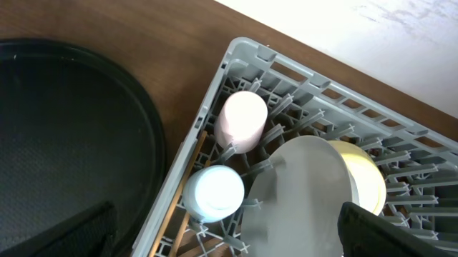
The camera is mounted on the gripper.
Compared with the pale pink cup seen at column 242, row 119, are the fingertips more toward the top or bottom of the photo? Bottom
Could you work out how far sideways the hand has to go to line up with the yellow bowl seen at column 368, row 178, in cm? 16.5 cm to the right
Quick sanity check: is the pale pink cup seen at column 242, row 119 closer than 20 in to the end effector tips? Yep
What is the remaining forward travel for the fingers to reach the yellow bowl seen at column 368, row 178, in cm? Roughly 15.1 cm
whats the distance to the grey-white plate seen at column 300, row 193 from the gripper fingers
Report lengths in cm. Roughly 20.7 cm
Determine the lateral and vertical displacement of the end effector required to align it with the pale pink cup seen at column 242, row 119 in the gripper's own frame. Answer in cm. 1.8 cm to the right and 4.3 cm down
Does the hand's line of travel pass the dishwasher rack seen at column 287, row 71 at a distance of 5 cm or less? Nope
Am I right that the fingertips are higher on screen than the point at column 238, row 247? Yep
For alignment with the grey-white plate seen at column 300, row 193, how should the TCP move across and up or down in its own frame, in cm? 8.7 cm to the right and 11.5 cm down
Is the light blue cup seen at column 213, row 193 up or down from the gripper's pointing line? Down
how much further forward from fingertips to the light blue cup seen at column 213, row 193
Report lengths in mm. Roughly 130 mm
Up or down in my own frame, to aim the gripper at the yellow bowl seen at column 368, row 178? Down
